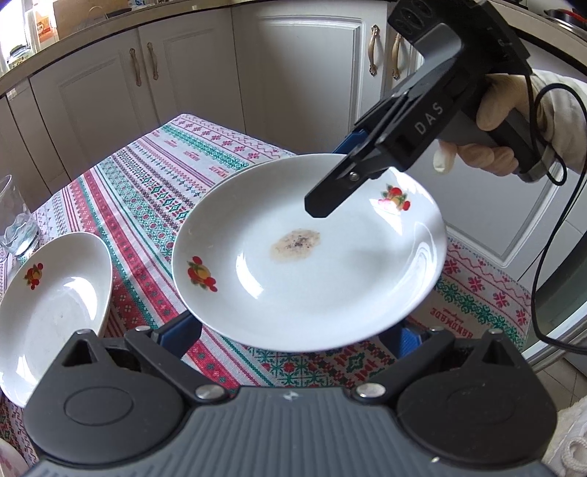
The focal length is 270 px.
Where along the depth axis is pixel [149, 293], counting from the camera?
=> From the look of it, pixel [149, 293] is 0.207 m from the camera.
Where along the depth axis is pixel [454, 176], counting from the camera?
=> From the look of it, pixel [454, 176] is 0.628 m from the camera.
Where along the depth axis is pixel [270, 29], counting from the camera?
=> From the look of it, pixel [270, 29] is 0.702 m from the camera.
